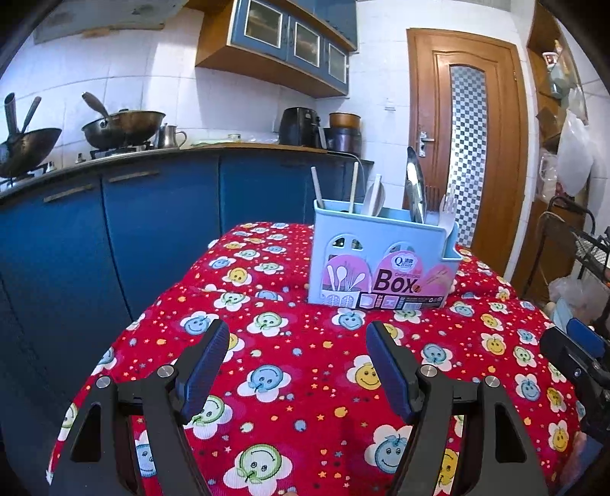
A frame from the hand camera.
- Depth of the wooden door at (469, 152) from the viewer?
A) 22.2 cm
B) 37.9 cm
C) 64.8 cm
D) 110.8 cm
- D
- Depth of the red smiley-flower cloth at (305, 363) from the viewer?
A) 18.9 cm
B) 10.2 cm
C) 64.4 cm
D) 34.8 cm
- A
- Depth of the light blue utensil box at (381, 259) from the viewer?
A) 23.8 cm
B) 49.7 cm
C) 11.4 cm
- A
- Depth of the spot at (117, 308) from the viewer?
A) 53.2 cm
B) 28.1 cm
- A
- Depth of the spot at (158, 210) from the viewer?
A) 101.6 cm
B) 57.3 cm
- B
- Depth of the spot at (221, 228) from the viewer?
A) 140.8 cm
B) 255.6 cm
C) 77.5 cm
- C
